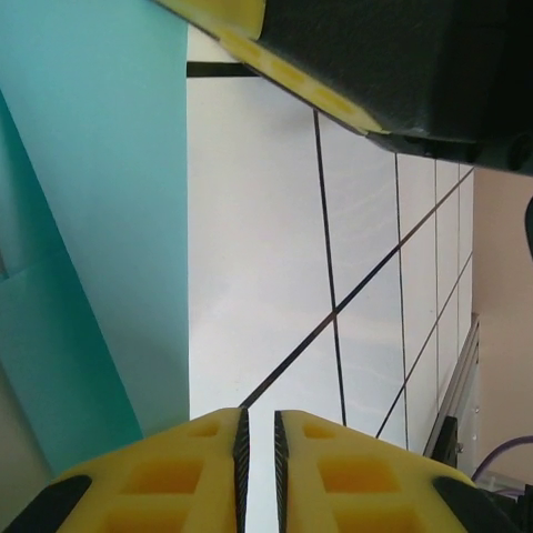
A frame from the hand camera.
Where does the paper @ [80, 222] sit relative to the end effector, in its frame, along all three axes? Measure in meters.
0.036 metres left, 0.042 metres up and 0.014 metres forward

